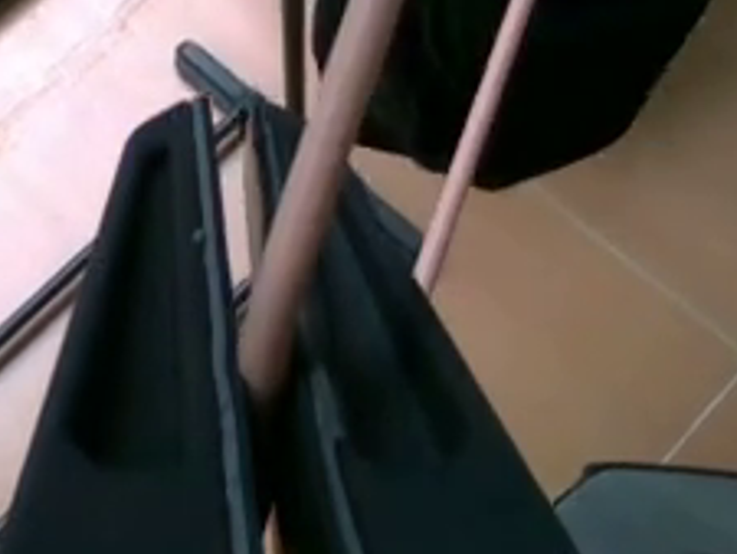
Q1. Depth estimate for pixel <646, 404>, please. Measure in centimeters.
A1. 123.0 centimeters

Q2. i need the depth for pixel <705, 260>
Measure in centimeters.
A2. 129.1 centimeters

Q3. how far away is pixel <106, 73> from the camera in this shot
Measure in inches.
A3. 52.1 inches

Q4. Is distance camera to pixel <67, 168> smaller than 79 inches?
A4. yes

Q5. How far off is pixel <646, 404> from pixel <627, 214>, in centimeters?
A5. 22.0 centimeters

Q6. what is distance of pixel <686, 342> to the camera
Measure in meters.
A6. 1.256 meters

